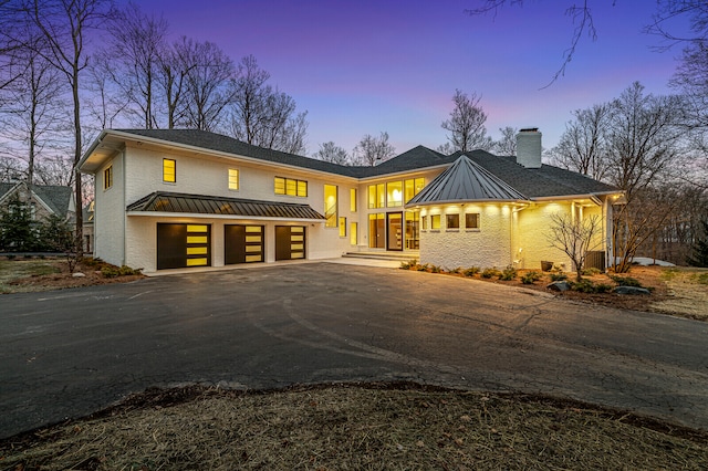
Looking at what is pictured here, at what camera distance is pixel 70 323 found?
19.3ft

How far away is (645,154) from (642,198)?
595cm

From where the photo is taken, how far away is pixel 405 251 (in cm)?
1941

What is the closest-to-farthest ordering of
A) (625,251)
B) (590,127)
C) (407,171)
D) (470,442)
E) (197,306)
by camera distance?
1. (470,442)
2. (197,306)
3. (625,251)
4. (407,171)
5. (590,127)

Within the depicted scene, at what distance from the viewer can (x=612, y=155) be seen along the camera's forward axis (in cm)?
2481

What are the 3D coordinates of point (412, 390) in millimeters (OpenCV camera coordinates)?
(607, 1624, 3189)

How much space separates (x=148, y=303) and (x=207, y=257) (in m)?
7.94

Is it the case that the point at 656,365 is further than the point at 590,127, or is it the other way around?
the point at 590,127

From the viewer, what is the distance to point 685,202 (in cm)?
1780

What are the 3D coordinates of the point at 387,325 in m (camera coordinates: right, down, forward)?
(0.64, 1.71, 5.78)

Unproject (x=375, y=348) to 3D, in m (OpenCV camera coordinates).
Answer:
(0.32, 1.69, 4.54)

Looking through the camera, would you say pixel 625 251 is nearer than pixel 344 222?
Yes

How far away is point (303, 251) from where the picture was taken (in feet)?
63.1

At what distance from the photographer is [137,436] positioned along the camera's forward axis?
2.35 metres

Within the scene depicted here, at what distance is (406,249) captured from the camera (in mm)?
19656

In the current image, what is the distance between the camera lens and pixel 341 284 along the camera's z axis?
10352 mm

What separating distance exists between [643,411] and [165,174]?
16.6 meters

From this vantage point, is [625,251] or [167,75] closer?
[625,251]

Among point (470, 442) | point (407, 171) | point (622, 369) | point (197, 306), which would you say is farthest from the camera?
point (407, 171)

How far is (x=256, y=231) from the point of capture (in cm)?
1695

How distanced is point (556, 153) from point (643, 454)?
34.5 m

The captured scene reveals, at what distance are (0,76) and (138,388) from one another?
38.6ft

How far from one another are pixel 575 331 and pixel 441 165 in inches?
541
